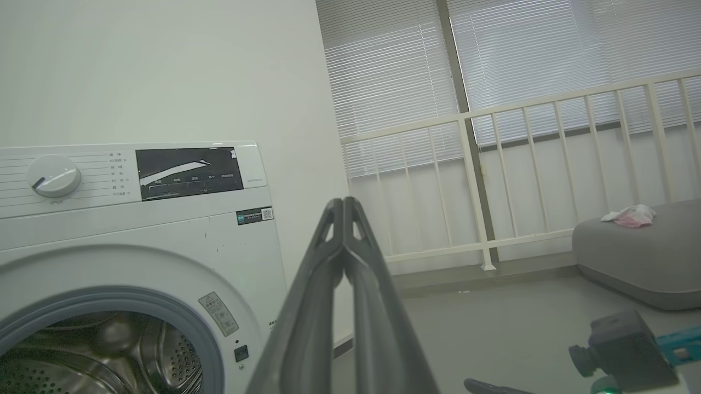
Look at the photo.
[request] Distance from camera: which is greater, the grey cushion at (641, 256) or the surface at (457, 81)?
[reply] the surface at (457, 81)
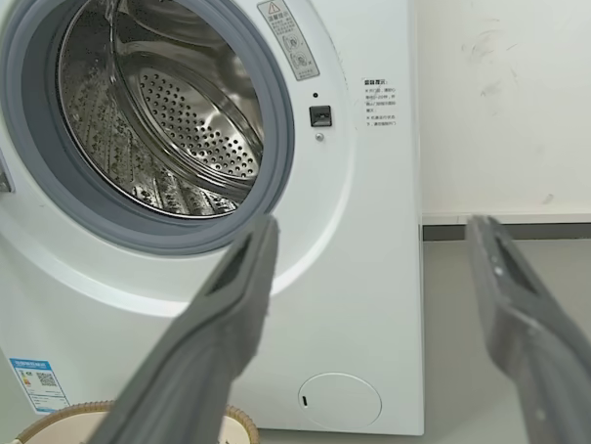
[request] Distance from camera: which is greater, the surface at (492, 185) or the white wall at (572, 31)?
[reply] the surface at (492, 185)
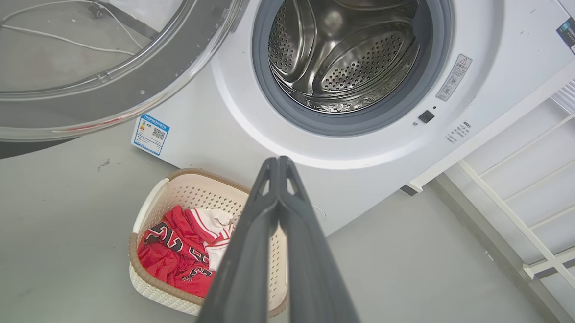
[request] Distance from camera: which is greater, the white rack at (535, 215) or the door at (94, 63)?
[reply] the white rack
